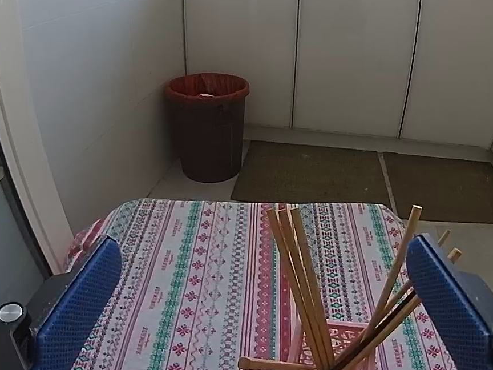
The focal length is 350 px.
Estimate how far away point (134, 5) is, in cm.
81.9
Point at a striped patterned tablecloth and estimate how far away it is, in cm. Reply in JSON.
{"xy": [174, 316], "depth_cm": 39.8}
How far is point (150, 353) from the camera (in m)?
0.345
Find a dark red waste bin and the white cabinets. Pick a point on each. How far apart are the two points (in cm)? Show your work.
Dark red waste bin: pixel (207, 124), depth: about 101.6 cm
White cabinets: pixel (356, 48), depth: about 110.8 cm
Gap in the image plane: about 53.5 cm
Depth gap = 110.8 - 101.6 = 9.2 cm
Distance = sqrt(gap in the image plane^2 + depth gap^2) = sqrt(53.5^2 + 9.2^2) = 54.3 cm
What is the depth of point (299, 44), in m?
1.133
